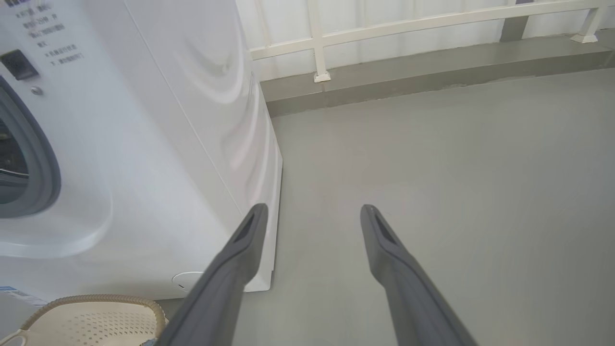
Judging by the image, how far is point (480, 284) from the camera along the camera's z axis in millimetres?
415

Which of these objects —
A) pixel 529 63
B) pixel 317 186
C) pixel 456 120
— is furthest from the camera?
pixel 529 63

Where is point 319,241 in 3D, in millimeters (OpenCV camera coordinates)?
(28, 118, 558)

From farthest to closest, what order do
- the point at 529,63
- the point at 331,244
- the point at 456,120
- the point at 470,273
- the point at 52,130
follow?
the point at 529,63, the point at 456,120, the point at 331,244, the point at 470,273, the point at 52,130

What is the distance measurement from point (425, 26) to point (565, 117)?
23.78 inches

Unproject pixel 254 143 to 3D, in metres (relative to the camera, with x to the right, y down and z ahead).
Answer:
(-0.113, -0.102, 0.505)

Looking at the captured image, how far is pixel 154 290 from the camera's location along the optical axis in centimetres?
44.5

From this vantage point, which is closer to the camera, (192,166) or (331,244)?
(192,166)

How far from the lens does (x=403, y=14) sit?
0.940m

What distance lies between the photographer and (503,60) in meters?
0.899

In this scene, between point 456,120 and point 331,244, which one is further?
point 456,120

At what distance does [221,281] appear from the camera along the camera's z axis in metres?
0.069

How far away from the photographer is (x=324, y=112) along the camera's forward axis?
1.026 metres

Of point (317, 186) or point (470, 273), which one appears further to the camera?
point (317, 186)

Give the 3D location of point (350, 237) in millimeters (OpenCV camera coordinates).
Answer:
(99, 106, 548)

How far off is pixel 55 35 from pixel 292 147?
73.5cm

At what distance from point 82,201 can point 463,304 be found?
1.961ft

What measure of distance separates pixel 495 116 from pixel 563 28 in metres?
0.746

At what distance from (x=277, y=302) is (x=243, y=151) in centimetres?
30.4

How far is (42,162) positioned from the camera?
252 millimetres

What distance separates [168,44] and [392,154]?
0.643 m

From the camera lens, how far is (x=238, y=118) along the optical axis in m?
0.420

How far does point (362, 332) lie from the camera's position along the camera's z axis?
1.321 feet
